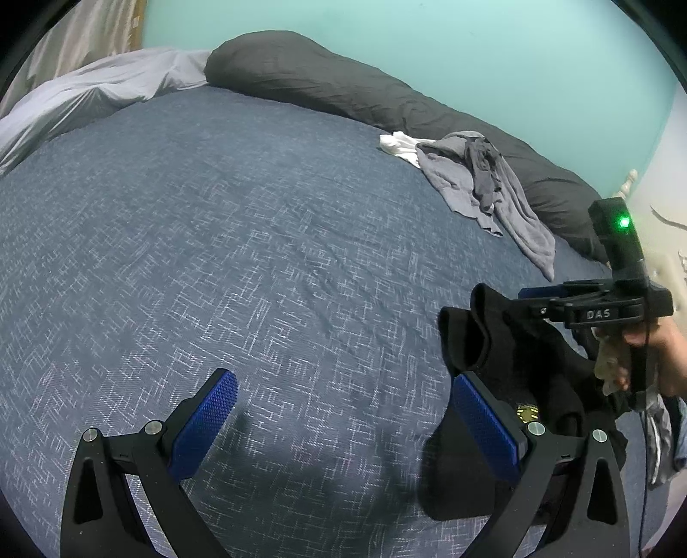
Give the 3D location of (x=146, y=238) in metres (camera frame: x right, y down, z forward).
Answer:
(-0.199, -0.052, 0.206)

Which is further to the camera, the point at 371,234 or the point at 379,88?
the point at 379,88

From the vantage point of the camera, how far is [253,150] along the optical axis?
0.392m

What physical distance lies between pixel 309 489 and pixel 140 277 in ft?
0.708

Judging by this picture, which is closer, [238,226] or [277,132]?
[238,226]

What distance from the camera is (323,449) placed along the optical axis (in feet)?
0.524

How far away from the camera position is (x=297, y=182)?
1.178ft

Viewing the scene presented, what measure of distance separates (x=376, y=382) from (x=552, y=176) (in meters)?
1.028

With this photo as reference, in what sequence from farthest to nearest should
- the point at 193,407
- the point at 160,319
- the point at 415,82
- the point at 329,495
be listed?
1. the point at 415,82
2. the point at 160,319
3. the point at 329,495
4. the point at 193,407

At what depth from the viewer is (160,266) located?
0.641 ft

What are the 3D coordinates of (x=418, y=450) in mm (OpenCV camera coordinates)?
(59, 129, 180)

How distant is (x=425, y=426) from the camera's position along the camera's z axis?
19.4 centimetres

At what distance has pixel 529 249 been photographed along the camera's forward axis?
51.5cm

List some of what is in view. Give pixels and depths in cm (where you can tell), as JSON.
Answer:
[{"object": "black garment", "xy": [506, 343], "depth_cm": 22.1}, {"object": "light grey sheet", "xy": [86, 98]}, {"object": "blue patterned bed", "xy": [257, 257], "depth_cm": 24.3}, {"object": "white garment", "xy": [398, 146], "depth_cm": 58.4}, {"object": "long dark grey pillow", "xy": [344, 85], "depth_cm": 60.6}]

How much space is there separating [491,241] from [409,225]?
222 mm

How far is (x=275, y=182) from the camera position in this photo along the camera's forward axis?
341mm

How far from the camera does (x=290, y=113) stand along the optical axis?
1.909ft

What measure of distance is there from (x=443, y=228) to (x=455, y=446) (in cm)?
34.1
